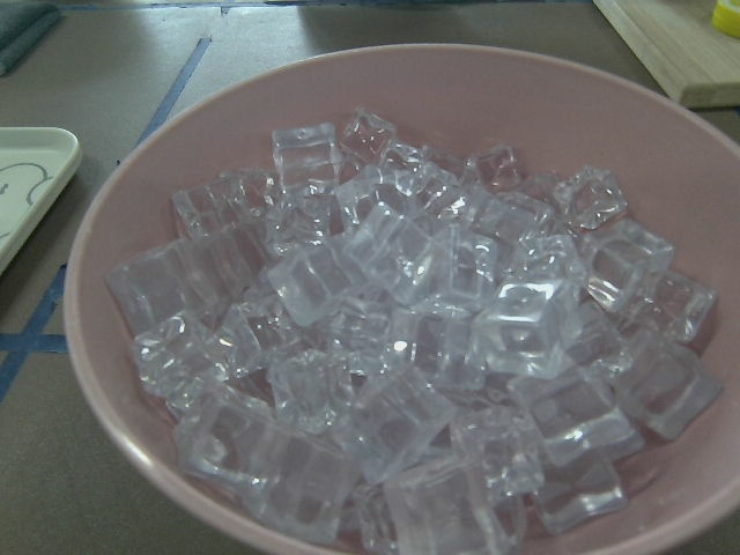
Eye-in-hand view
In the real world, how wide is the ice at [582, 490]? 1.5 centimetres wide.
Work out how long the ice at [582, 490] is. It's about 2.3 centimetres long.
Distance of the ice at [582, 490] from the lens? 14.4 centimetres, roughly.
